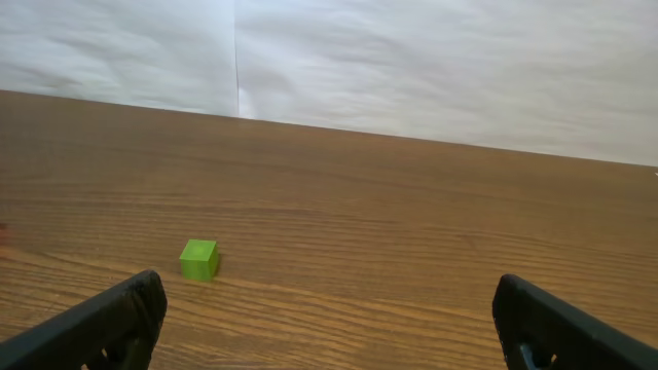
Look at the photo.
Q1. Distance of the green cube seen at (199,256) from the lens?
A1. about 309 mm

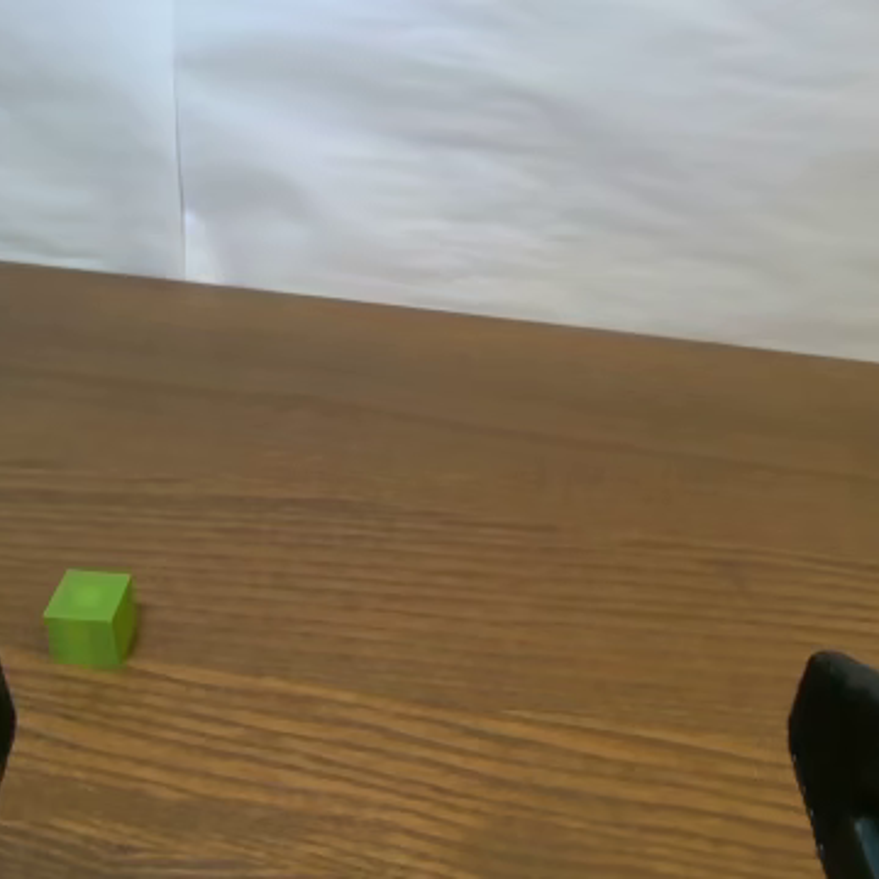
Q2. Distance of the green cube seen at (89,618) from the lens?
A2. about 305 mm

